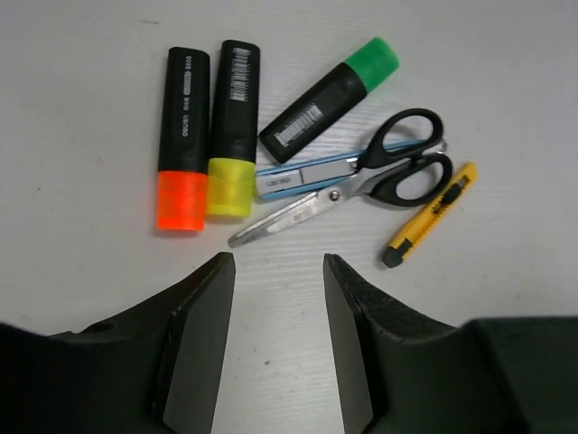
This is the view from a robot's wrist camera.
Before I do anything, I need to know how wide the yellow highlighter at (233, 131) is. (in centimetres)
2.5 centimetres or so.

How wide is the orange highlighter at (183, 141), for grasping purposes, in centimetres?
2.6 centimetres, roughly.

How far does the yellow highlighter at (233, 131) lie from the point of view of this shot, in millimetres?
That's 202 millimetres.

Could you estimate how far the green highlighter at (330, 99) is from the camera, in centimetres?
About 21.8 centimetres.

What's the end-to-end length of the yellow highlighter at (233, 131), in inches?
Estimated 4.2 inches.

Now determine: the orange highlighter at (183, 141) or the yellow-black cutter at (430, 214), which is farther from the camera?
The more distant is the yellow-black cutter.

